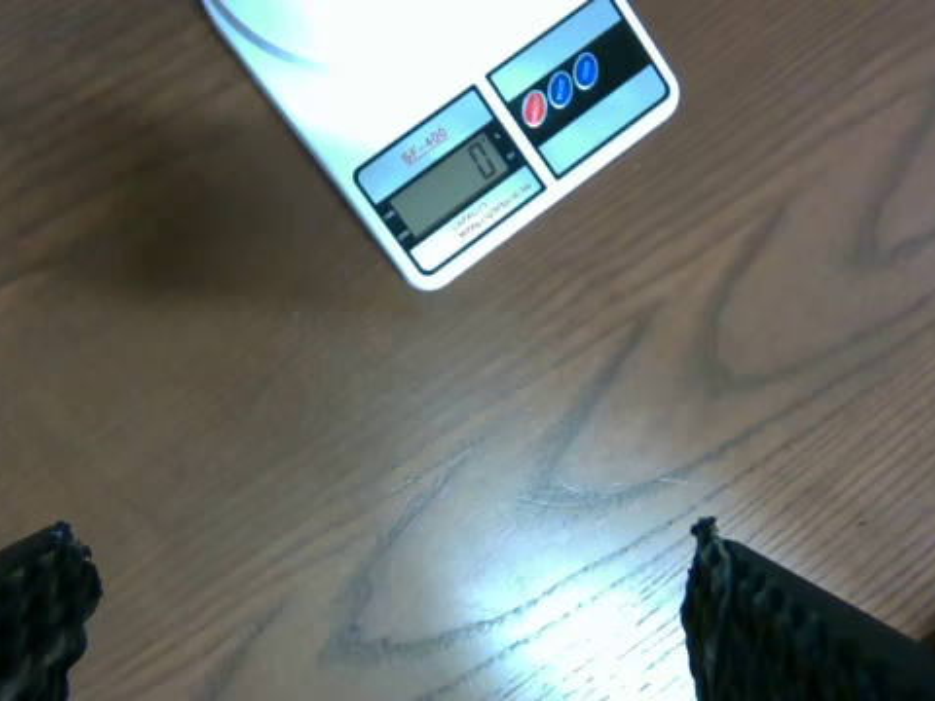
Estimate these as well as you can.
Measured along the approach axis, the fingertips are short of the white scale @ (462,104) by 22.2cm.
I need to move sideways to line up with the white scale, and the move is 2.8cm to the right.
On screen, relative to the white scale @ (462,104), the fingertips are lower.
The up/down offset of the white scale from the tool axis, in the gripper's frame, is 4.8cm up.
